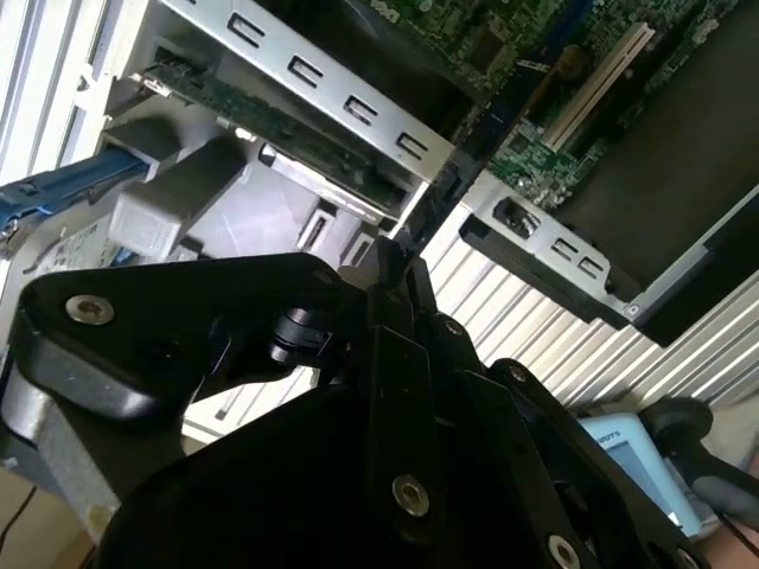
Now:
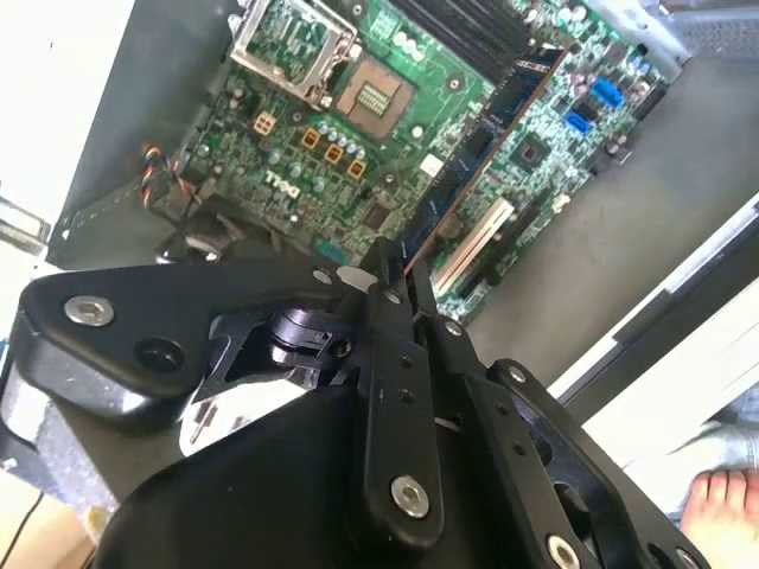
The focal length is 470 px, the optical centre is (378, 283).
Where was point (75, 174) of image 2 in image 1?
out of view
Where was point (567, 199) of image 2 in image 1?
[715, 25]
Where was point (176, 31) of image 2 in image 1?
out of view
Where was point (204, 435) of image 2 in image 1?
hidden
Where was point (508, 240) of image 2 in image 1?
[638, 80]
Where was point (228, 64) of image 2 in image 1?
out of view
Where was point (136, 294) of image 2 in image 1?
on the gripper
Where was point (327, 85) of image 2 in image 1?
out of view
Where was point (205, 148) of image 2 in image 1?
out of view
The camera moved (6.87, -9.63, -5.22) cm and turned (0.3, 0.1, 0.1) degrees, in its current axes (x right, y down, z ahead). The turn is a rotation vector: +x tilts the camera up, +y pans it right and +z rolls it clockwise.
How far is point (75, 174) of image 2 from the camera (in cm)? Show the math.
In image 1: out of view, so can't triangulate
Depth by eye ≈ 18.8 cm
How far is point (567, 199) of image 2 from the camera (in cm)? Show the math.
In image 1: (715, 25)
Lens distortion: small
Without the rotation = (715, 25) rotated by (-0.3, -0.1, -0.1) degrees = (712, 28)
Shift in y = 28 − 199 = -171 px
Pixels from centre = 28 − 283 = -255 px
Depth = (focal length × move down − pixels from centre × move ahead) / shift = (470 × (-9.63) − (-255) × (-5.22)) / (-171) = (-4526.1 − 1331.1) / (-171) = -5857.2 / (-171) = 34.3 cm
